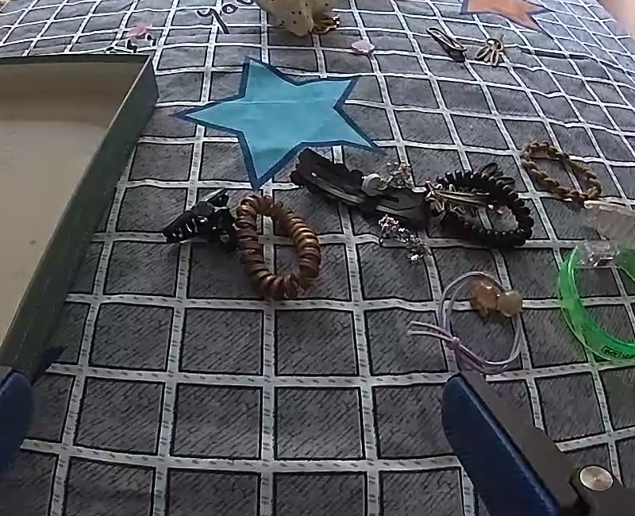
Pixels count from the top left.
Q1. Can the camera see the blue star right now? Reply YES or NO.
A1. YES

